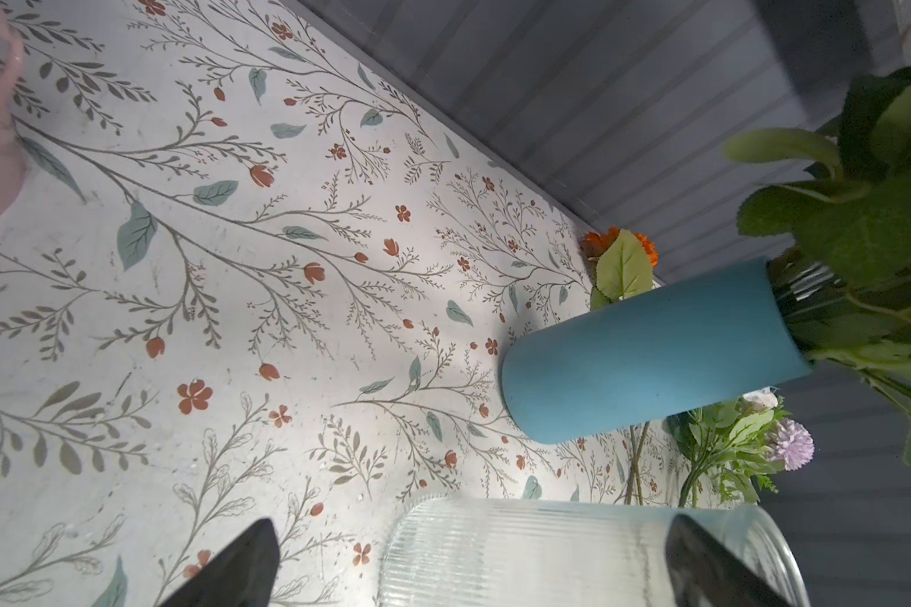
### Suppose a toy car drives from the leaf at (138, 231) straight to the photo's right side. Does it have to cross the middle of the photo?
yes

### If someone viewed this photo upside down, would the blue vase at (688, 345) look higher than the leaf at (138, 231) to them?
yes

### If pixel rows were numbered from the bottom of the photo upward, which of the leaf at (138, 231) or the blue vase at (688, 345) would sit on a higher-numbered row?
the leaf

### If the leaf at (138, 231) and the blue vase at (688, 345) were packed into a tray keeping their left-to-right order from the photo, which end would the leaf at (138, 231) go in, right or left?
left

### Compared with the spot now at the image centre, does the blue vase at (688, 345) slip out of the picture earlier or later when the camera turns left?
earlier

